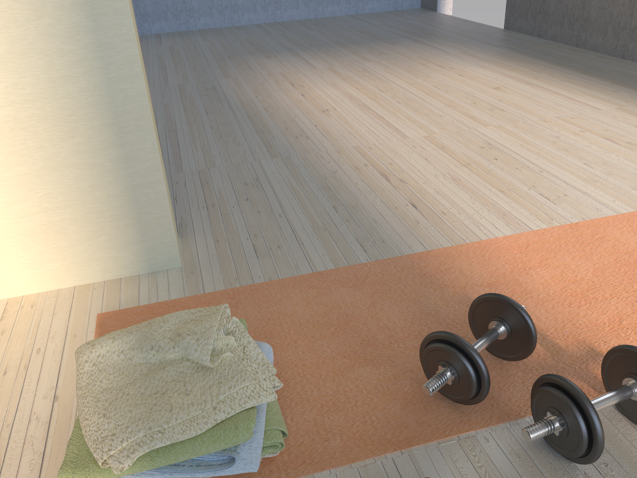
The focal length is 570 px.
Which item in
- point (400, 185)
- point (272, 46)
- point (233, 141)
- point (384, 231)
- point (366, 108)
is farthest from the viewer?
point (272, 46)

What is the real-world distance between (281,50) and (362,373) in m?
4.22

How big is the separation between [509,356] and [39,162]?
52.9 inches

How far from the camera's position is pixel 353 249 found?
1.88 meters

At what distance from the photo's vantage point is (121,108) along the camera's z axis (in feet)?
5.16

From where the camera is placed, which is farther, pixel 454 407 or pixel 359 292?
pixel 359 292

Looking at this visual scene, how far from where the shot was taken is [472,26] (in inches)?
220

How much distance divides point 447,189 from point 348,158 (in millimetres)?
548

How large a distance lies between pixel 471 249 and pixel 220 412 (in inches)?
42.0

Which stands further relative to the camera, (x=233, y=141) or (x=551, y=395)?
(x=233, y=141)

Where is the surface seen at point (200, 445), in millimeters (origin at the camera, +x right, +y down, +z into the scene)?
(-215, 376, 1034)

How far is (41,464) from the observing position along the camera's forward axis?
1173 millimetres

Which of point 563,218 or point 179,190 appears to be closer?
point 563,218

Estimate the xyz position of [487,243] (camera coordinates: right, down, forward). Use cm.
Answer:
(56, 1, 186)

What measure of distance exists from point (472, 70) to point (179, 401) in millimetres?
3527

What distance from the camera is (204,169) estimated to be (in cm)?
260

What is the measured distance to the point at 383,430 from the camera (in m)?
1.20

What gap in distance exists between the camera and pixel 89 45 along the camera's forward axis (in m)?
1.48

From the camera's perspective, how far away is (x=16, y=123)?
1.52m

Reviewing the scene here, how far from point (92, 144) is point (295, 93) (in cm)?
226

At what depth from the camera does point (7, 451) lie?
1.21m

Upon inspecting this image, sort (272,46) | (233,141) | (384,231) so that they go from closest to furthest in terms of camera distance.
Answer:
(384,231), (233,141), (272,46)

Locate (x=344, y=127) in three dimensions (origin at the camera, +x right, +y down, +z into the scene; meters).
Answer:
(0.14, -0.59, 3.02)
